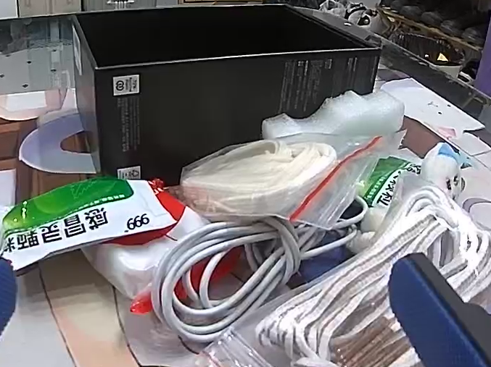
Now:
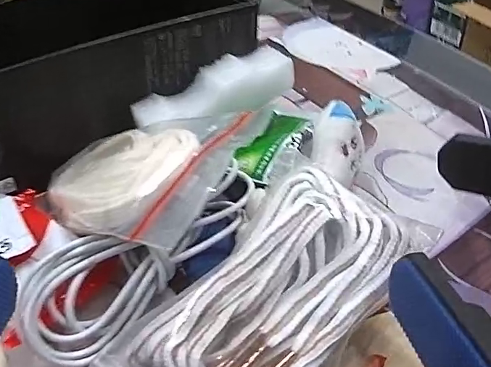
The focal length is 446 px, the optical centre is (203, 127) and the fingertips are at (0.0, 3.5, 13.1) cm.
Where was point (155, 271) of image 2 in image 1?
[283, 263]
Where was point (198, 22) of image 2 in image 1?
[331, 56]
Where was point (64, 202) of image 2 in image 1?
[202, 191]
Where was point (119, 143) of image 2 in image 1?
[259, 147]
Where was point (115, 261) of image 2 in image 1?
[239, 253]
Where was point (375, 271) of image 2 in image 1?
[480, 277]
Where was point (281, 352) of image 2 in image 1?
[401, 337]
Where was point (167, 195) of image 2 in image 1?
[319, 190]
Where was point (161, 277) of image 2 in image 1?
[287, 269]
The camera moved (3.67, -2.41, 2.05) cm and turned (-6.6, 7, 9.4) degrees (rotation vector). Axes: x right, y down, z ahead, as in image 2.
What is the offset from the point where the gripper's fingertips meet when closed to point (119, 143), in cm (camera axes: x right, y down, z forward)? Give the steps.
Match in image 1: (259, 147)
Lens distortion: small
With the camera's turn undone = (259, 147) rotated by (6.6, -7, -9.4) degrees = (203, 91)
Shift in x = 203 - 119 = 84 px
Pixels from centre = 203 - 203 = 0 px
Depth = (focal length * move right - pixels from centre * move ahead) / shift = (446 * 3.67 - 0 * 2.05) / 84 = (1636.82 - 0) / 84 = 1636.82 / 84 = 19.5 cm
Right of the camera = (x - centre x) * depth / focal length = (119 - 203) * 19.5 / 446 = -3.7 cm
Down from the camera = (y - centre y) * depth / focal length = (143 - 127) * 19.5 / 446 = 0.7 cm
From the fingertips = (right, down, depth) - fingertips = (-3.7, 0.7, 19.5) - (0.0, 3.5, 13.1) = (-3.7, -2.8, 6.4) cm
Between the fingers? no
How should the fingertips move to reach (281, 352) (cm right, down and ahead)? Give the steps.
Match in image 1: (401, 337)
Lens distortion: large, but it has little effect on this depth
With the camera's turn undone = (401, 337) rotated by (6.6, -7, -9.4) degrees = (357, 242)
Shift in y = 242 - 352 = -110 px
Pixels from centre = 242 - 127 = 115 px
Depth = (focal length * move down - pixels from centre * move ahead) / shift = (446 * (-2.41) - 115 * 2.05) / (-110) = (-1074.86 - 235.75) / (-110) = -1310.61 / (-110) = 11.9 cm
Right of the camera: about 2.3 cm
Down from the camera: about 6.7 cm
From the fingertips = (right, down, depth) - fingertips = (2.3, 6.7, 11.9) - (0.0, 3.5, 13.1) = (2.3, 3.2, -1.2) cm
Between the fingers? no
